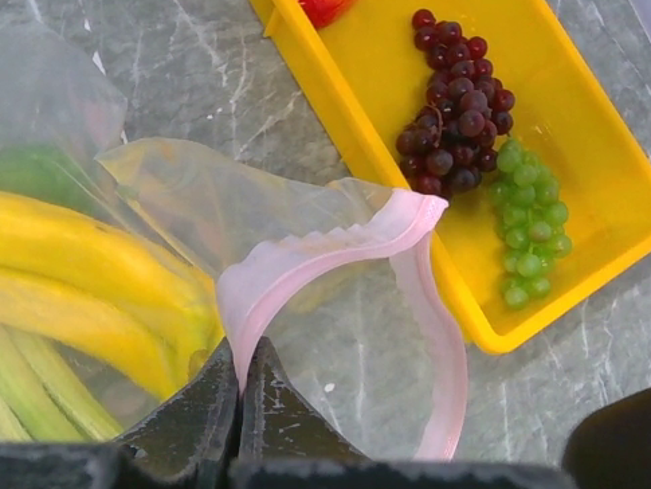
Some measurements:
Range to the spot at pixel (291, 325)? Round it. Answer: around 17 inches
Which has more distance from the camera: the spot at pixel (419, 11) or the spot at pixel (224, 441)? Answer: the spot at pixel (419, 11)
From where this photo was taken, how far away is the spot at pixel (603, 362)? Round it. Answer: around 21 inches
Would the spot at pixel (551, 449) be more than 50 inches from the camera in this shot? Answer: no
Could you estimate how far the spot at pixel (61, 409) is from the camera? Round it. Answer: around 12 inches
